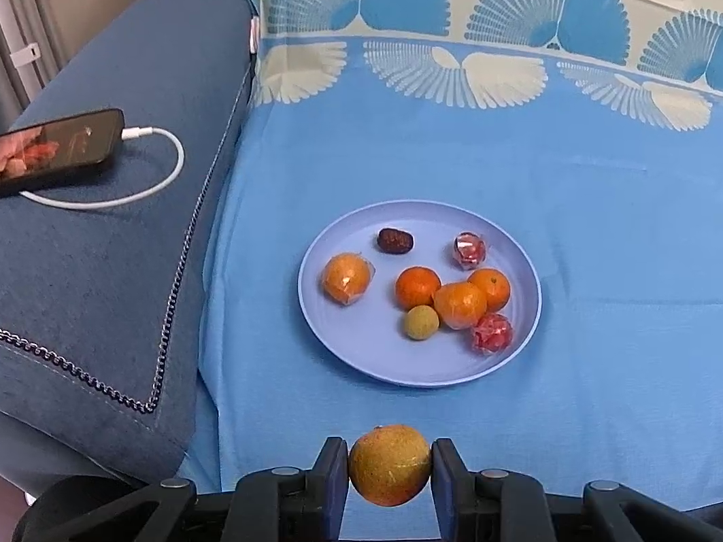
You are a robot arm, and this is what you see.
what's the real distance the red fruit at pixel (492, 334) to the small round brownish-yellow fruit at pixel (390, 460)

26.2 centimetres

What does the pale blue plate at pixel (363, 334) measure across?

20.0 centimetres

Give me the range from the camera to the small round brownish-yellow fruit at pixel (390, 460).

13.0 centimetres

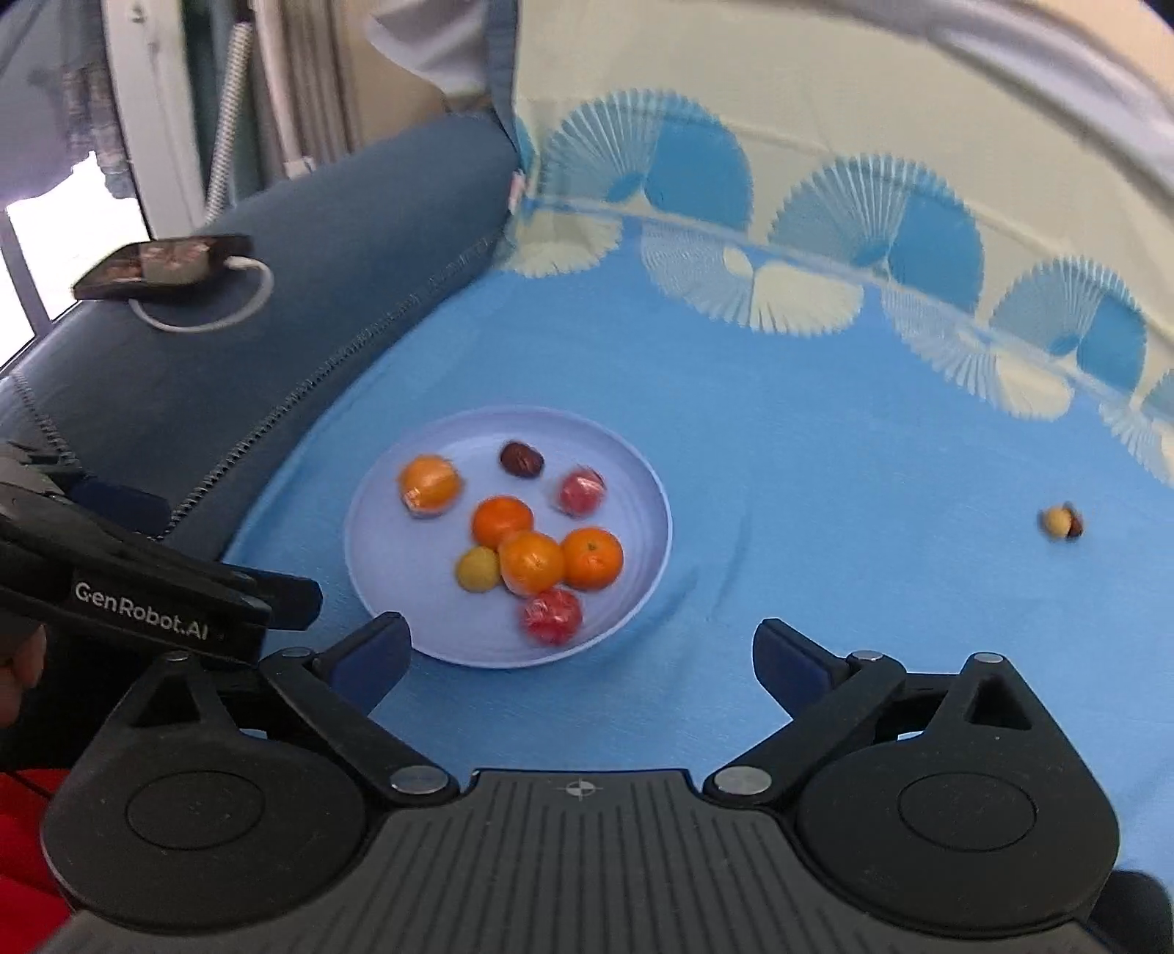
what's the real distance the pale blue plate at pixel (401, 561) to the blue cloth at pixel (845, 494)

31.3 centimetres

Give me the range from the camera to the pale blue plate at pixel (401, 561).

32.6 centimetres

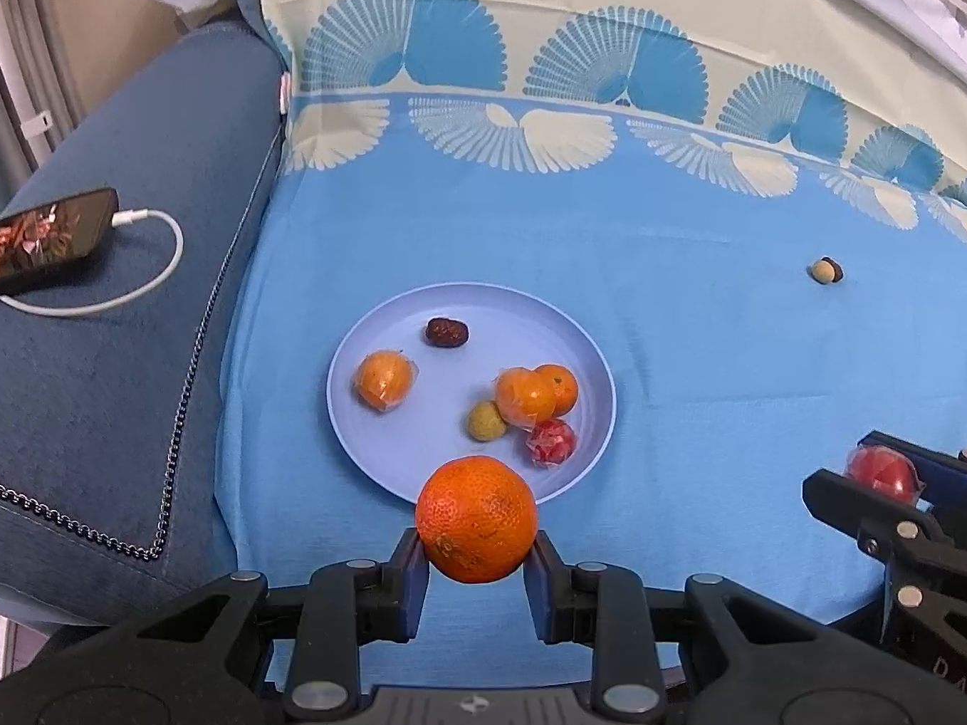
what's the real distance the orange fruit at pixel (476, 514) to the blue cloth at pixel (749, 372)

37.6 centimetres

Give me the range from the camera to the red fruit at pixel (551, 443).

33.7 centimetres

